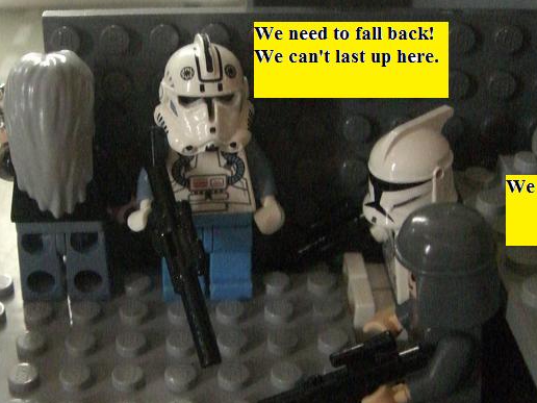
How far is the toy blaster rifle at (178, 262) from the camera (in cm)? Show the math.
Edges: (150, 131), (219, 363)
Real size ~ 3.7 cm
Size in pixels = sqrt((219 - 150)**2 + (363 - 131)**2) = 242 px
Focal length ~ 880 px
Distance from the camera = focal length * real size / size in pixels = 880 * 3.7 / 242 = 13.5 cm
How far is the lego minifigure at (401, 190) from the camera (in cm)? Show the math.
Edges: (399, 124), (407, 300)
Real size ~ 2.8 cm
Size in pixels = sqrt((407 - 399)**2 + (300 - 124)**2) = 176 px
Distance from the camera = focal length * real size / size in pixels = 880 * 2.8 / 176 = 14.0 cm
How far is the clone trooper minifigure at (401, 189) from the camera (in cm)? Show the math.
Edges: (400, 124), (408, 298)
Real size ~ 2.8 cm
Size in pixels = sqrt((408 - 400)**2 + (298 - 124)**2) = 174 px
Distance from the camera = focal length * real size / size in pixels = 880 * 2.8 / 174 = 14.2 cm
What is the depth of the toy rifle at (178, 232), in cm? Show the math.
Edges: (150, 131), (218, 364)
Real size ~ 3.7 cm
Size in pixels = sqrt((218 - 150)**2 + (364 - 131)**2) = 243 px
Distance from the camera = focal length * real size / size in pixels = 880 * 3.7 / 243 = 13.4 cm
